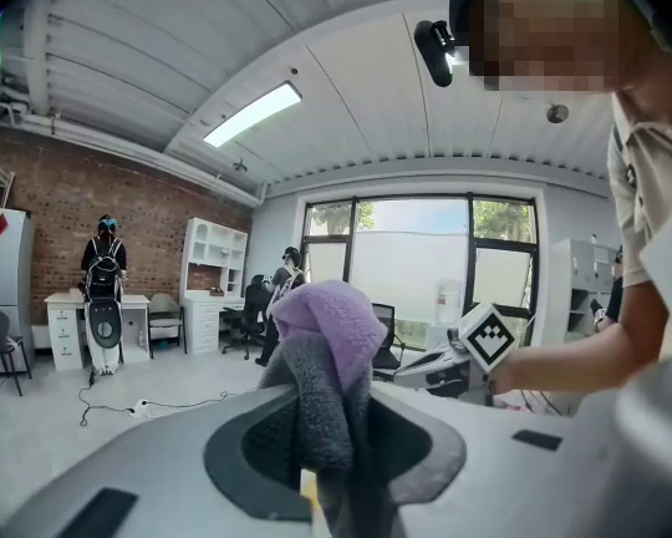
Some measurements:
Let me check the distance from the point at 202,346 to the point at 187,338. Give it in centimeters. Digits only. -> 24.6
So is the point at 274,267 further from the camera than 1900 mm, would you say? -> Yes
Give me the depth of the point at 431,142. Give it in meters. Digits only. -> 1.892
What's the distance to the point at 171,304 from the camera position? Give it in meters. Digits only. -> 2.124
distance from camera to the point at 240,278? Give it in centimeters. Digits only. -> 313.1
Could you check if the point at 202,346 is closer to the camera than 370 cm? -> Yes
